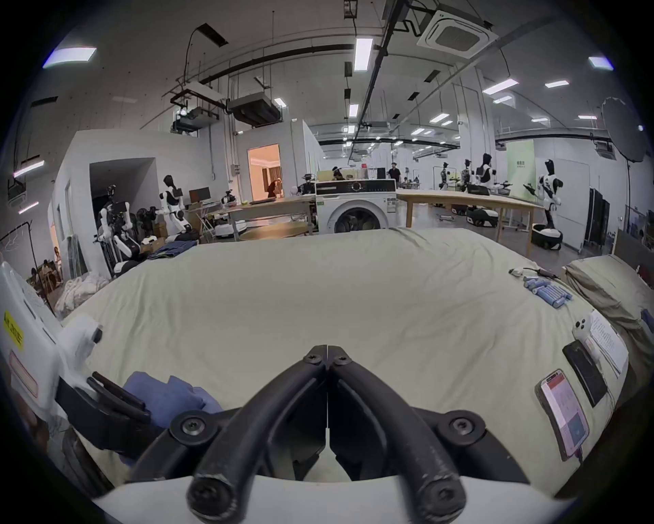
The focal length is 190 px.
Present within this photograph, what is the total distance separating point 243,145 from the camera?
210.73 inches

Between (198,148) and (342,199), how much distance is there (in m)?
5.980

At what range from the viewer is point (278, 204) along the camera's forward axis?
147.7 cm

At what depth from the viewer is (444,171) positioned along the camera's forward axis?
5.119 m

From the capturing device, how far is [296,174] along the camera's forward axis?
578.3cm

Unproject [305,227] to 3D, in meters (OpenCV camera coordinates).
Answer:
(-0.212, -0.345, 1.879)

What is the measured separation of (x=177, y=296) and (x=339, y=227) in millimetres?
1172

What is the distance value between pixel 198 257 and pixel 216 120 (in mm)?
6141

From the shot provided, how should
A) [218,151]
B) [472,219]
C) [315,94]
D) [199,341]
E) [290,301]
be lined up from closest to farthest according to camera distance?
[199,341], [290,301], [472,219], [218,151], [315,94]

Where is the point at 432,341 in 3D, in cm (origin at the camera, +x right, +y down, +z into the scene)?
(17.8, 13.5, 27.9)

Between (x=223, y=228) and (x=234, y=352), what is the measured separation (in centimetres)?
389.0

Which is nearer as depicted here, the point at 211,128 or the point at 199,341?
the point at 199,341

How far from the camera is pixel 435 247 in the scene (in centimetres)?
67.4

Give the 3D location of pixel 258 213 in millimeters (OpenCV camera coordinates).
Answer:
(-575, -410, 1536)

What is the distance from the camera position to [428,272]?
504mm

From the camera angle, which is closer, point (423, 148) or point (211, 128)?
point (211, 128)

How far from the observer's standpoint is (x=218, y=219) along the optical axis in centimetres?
358.8

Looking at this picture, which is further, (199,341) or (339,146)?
(339,146)

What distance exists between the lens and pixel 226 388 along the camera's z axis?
0.724 feet

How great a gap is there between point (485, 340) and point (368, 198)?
121.0 centimetres

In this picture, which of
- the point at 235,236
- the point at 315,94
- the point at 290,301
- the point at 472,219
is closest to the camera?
the point at 290,301

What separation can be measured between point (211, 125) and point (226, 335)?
6982 millimetres

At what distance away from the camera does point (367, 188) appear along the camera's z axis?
1.280 m
